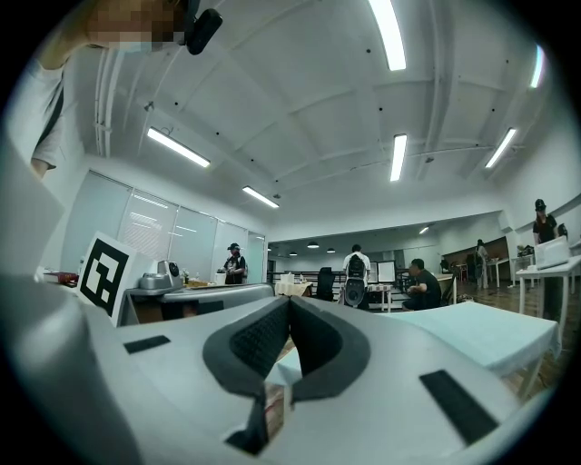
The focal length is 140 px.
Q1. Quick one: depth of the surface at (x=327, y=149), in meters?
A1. 2.92

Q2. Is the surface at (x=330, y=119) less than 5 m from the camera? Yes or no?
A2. yes

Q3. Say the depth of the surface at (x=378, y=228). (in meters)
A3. 3.43

